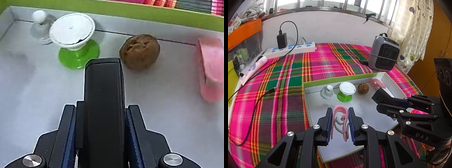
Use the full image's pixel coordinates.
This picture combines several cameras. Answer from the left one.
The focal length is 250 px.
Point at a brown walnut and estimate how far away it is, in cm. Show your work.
Location: (140, 51)
Opposite edges: (133, 35), (147, 69)
Span in the image = √((147 - 133)² + (69 - 35)²) = 37 px
Real span ≈ 2.6 cm
Depth = focal length · real span / span in the image = 250 · 2.6 / 37 = 17.6 cm
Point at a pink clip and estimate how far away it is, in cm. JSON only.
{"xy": [212, 68], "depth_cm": 15.2}
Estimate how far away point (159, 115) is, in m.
0.16
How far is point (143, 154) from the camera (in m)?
0.08
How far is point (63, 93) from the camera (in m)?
0.18
